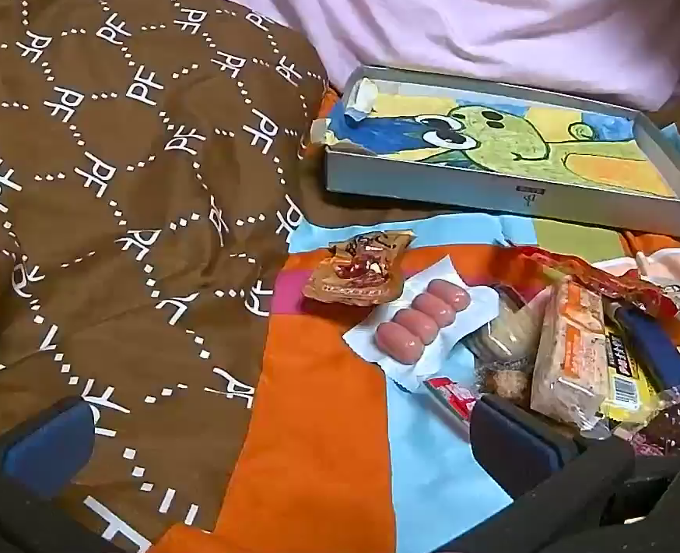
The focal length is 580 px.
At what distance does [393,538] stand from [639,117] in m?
0.593

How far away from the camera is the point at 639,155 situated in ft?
1.912

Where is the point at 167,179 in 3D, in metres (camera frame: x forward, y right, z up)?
(0.384, -0.118, 0.066)

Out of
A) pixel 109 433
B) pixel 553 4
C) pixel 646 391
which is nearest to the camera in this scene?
pixel 109 433

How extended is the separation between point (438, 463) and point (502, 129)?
0.432 m

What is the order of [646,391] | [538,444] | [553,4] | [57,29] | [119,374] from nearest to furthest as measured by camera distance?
1. [538,444]
2. [119,374]
3. [646,391]
4. [57,29]
5. [553,4]

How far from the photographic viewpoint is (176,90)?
0.435 metres

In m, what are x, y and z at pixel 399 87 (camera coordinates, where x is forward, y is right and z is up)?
(0.648, 0.071, 0.217)

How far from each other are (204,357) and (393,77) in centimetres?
46.1

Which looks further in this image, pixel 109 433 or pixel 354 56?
pixel 354 56

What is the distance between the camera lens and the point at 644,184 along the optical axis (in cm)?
52.6

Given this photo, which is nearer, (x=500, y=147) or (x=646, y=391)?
(x=646, y=391)

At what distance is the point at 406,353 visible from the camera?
0.339 metres

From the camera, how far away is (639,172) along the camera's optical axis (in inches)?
21.52

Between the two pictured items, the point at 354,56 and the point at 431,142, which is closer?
the point at 431,142

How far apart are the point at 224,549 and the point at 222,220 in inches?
9.97

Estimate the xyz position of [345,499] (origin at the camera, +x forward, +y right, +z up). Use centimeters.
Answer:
(23.7, 0.4, -9.5)

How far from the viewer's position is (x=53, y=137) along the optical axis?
0.367m

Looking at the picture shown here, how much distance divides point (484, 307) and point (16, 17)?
427 mm

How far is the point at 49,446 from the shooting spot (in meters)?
0.104

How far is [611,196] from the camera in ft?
1.419

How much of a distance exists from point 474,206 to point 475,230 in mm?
26

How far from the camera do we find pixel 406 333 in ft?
1.136
